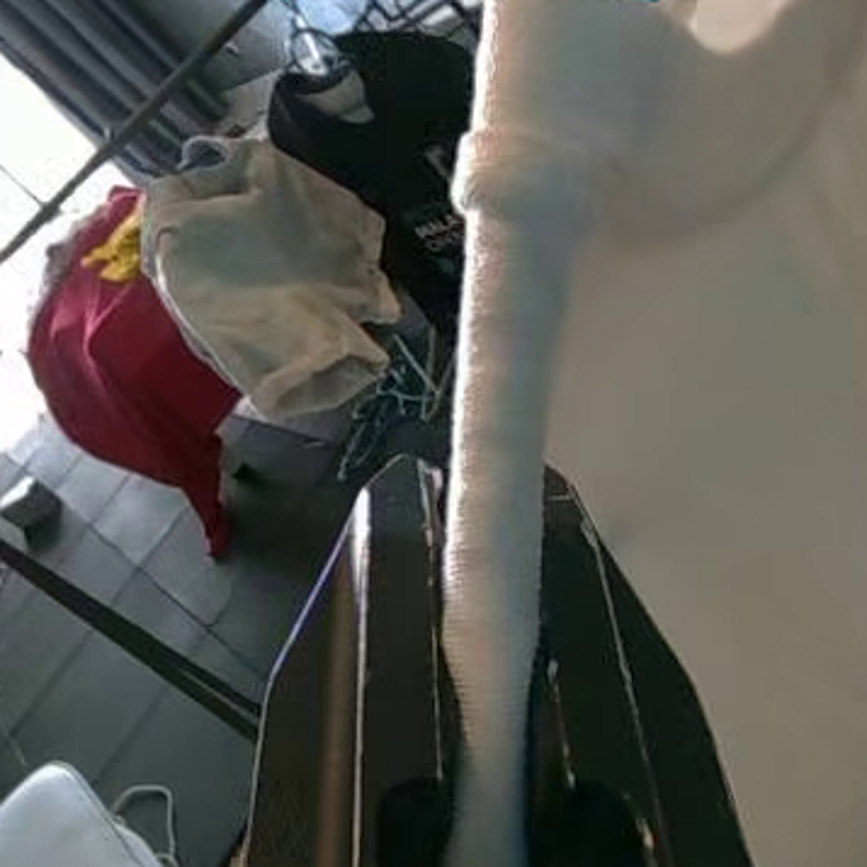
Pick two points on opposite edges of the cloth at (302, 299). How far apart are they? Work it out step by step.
Real size ≈ 29.9 cm
Endpoints: (179, 176), (378, 375)
Size in pixels = sqrt((378 - 179)^2 + (375 - 176)^2) = 281 px
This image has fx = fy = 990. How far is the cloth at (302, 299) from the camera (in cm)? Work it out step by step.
Depth = focal length * real size / size in pixels = 990 * 29.9 / 281 = 105.3 cm
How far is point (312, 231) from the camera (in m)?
1.151
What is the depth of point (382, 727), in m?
0.066
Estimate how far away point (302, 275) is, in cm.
108.1
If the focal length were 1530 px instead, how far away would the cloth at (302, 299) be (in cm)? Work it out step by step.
Depth = focal length * real size / size in pixels = 1530 * 29.9 / 281 = 162.8 cm
